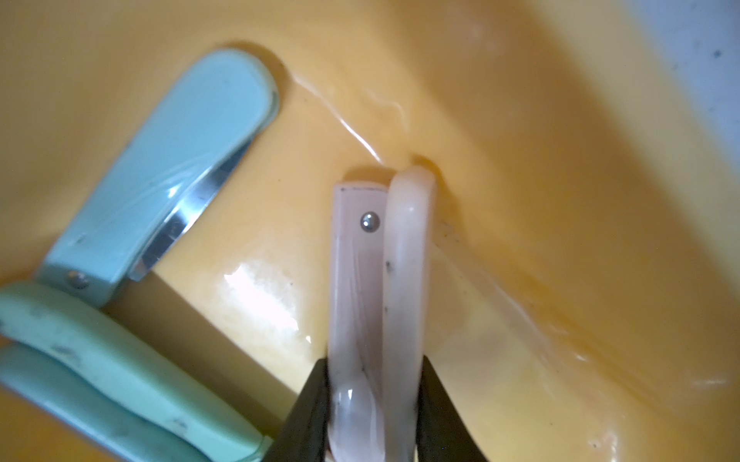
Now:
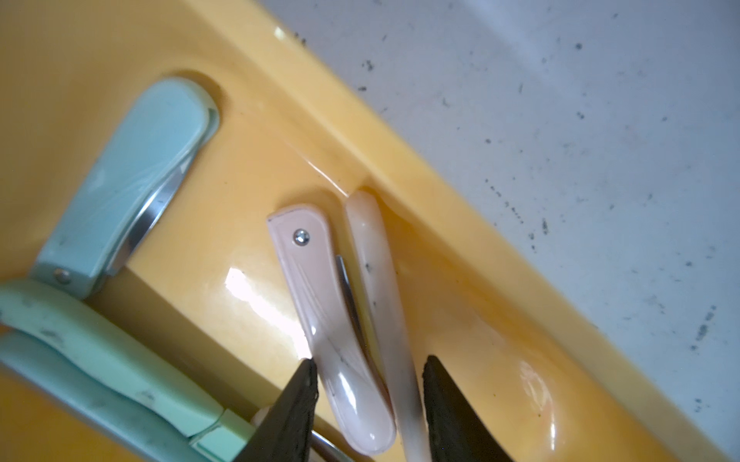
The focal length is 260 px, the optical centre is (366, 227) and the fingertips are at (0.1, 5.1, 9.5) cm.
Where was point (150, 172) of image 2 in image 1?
[194, 163]
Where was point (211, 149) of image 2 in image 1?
[265, 140]
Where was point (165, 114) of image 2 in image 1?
[220, 92]
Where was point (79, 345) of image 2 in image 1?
[100, 365]
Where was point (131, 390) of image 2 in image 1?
[160, 417]
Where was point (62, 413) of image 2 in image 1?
[76, 442]
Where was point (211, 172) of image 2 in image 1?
[263, 167]
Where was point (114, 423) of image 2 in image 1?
[139, 454]
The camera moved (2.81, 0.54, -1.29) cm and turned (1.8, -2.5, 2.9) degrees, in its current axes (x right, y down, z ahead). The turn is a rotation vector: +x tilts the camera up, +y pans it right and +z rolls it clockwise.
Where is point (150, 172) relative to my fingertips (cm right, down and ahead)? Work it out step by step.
Same point in image 1: (194, 163)
Lens distortion: small
With the camera's turn undone = (194, 163) rotated by (-1.8, 2.5, -2.9) degrees = (208, 181)
Shift in x = 208 - 150 = 58 px
Pixels from centre = 208 - 366 = -158 px
Depth = (focal length × move right - pixels from centre × move ahead) / shift = (260 × 2.81 - (-158) × (-1.29)) / 58 = (730.6 - 203.82) / 58 = 526.78 / 58 = 9.1 cm
Right of the camera = (x - centre x) × depth / focal length = (150 - 366) × 9.1 / 260 = -7.6 cm
Down from the camera = (y - centre y) × depth / focal length = (172 - 227) × 9.1 / 260 = -1.9 cm
From the fingertips = (right, down, depth) - fingertips = (-7.6, -1.9, 9.1) - (0.1, 5.1, 9.5) = (-7.7, -7.0, -0.4) cm
If I closed now, would that point be between the fingertips? no
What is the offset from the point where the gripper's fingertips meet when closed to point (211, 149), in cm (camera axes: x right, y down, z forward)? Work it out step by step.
Same point in image 1: (265, 140)
Lens distortion: small
With the camera's turn undone = (265, 140) rotated by (-1.8, 2.5, -2.9) degrees = (275, 155)
Shift in x = 275 - 211 = 64 px
Pixels from centre = 275 - 366 = -91 px
Depth = (focal length × move right - pixels from centre × move ahead) / shift = (260 × 2.81 - (-91) × (-1.29)) / 64 = (730.6 - 117.39) / 64 = 613.21 / 64 = 9.6 cm
Right of the camera ≈ -5.7 cm
Down from the camera ≈ -2.7 cm
From the fingertips = (right, down, depth) - fingertips = (-5.7, -2.7, 9.6) - (0.1, 5.1, 9.5) = (-5.8, -7.8, 0.1) cm
If I closed now, would that point be between the fingertips? no
